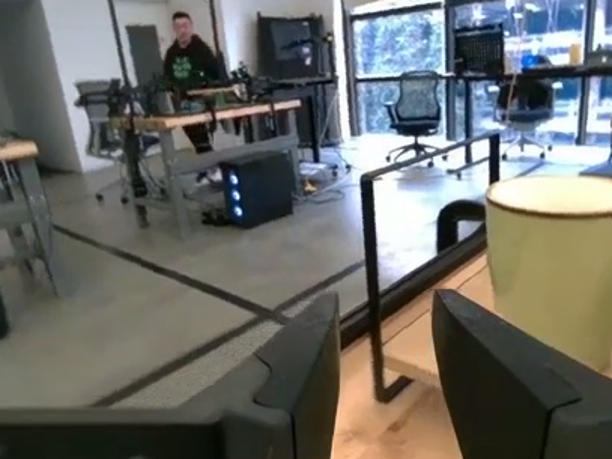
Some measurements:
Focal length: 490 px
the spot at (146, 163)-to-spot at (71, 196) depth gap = 4.6 ft
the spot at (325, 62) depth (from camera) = 14.4 ft
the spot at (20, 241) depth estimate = 9.9 ft
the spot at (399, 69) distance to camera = 16.9 ft
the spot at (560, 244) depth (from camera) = 0.9 ft
